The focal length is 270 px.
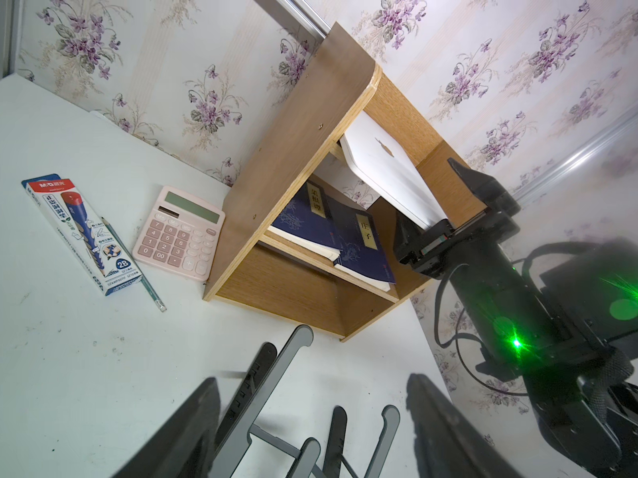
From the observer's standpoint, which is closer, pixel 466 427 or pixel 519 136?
pixel 466 427

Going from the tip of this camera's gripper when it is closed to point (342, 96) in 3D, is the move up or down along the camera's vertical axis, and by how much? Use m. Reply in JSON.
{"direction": "up", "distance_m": 0.202}

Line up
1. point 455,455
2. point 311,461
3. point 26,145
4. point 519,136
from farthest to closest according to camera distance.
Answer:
point 519,136, point 26,145, point 311,461, point 455,455

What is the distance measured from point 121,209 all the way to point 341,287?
0.469 metres

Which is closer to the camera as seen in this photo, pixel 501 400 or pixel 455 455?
pixel 455 455

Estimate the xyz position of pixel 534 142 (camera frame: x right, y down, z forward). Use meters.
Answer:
(0.609, -0.257, 0.759)

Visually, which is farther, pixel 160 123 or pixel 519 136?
pixel 519 136

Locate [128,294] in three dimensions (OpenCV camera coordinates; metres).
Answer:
(-0.269, 0.074, 0.379)

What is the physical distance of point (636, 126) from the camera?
0.718 meters

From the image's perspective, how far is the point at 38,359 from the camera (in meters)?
0.286

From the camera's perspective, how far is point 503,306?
228 mm

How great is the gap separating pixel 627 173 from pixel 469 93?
0.477m

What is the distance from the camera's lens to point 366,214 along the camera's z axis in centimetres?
60.6

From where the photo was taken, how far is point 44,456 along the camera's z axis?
0.252 metres

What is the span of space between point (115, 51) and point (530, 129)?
98.9 centimetres

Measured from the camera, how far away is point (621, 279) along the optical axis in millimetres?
182

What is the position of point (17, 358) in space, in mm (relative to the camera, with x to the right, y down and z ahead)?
(-313, 116, 277)

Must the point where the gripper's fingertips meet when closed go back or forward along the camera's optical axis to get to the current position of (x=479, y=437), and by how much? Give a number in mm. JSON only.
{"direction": "back", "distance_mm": 30}

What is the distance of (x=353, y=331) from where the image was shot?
0.582 m

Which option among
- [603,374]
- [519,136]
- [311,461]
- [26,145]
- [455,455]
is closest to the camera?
[455,455]

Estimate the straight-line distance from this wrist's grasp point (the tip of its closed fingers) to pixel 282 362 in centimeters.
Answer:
28.0

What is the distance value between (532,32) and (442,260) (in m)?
0.619

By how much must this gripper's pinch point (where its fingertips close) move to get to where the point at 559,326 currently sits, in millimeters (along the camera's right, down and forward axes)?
(187, 14, 114)

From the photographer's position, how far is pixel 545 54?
607mm

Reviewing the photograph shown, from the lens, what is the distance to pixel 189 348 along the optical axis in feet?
1.280

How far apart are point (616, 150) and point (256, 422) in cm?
107.7

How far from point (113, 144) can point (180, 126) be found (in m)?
0.138
